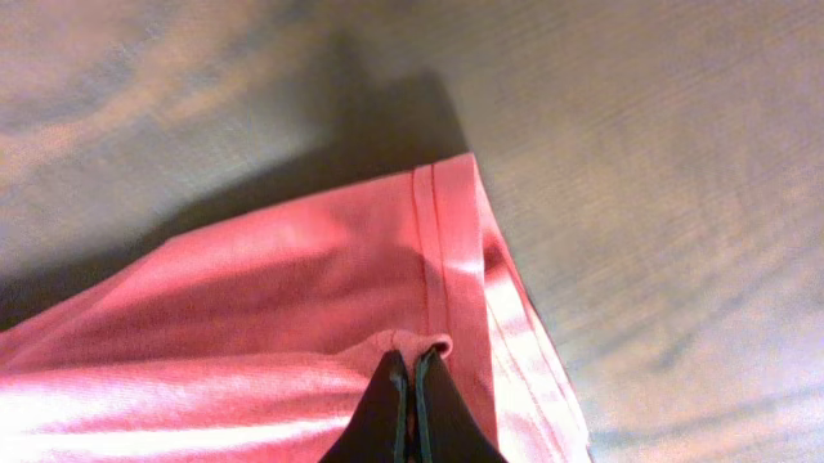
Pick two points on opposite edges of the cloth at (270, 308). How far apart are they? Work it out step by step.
Real size ≈ 18.8 cm
Edges: (52, 308), (532, 308)
Apparent size = 532 − 52 = 480 px
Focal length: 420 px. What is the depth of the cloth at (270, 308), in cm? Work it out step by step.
Depth = focal length × real size / apparent size = 420 × 18.8 / 480 = 16.4 cm
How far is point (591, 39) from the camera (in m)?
0.153
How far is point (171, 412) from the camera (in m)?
0.161
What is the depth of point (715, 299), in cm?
18.7
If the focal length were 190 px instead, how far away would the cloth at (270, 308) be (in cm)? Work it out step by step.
Depth = focal length × real size / apparent size = 190 × 18.8 / 480 = 7.4 cm
